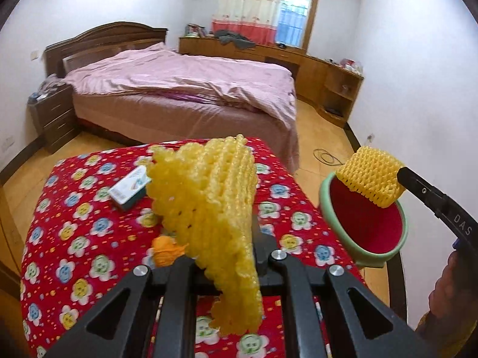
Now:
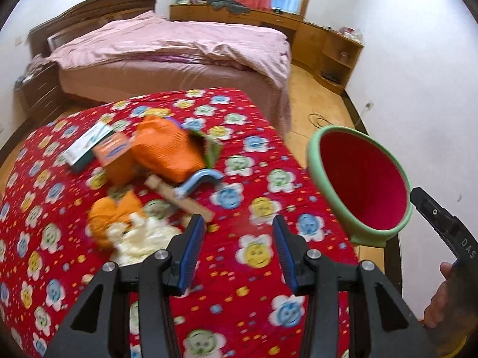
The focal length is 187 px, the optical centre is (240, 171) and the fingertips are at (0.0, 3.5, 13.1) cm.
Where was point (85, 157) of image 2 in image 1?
[134, 198]
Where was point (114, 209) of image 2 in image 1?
[173, 245]
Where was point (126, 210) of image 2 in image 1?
[185, 246]
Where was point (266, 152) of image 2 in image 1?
[288, 198]
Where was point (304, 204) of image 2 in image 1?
[319, 238]
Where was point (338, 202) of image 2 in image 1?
[344, 234]
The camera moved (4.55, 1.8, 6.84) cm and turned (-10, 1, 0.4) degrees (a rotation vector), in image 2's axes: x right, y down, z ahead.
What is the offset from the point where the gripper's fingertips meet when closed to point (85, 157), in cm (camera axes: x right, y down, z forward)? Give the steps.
In image 1: (134, 198)
Lens distortion: too large to triangulate
Depth by eye ≈ 20.2 cm
Right of the camera ≈ -22.6 cm
Down from the camera ≈ -2.0 cm
From the fingertips = (right, down, depth) − fingertips = (-22.6, -2.0, 20.2) − (0.0, 3.5, 13.1) = (-22.6, -5.5, 7.1) cm
Between the fingers? no
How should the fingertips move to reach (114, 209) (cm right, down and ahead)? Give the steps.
In image 1: (173, 245)
Lens distortion: too large to triangulate
Depth by eye ≈ 16.5 cm
Right of the camera ≈ -13.6 cm
Down from the camera ≈ 4.1 cm
From the fingertips = (right, down, depth) − fingertips = (-13.6, 4.1, 16.5) − (0.0, 3.5, 13.1) = (-13.6, 0.6, 3.4) cm
Between the fingers? no
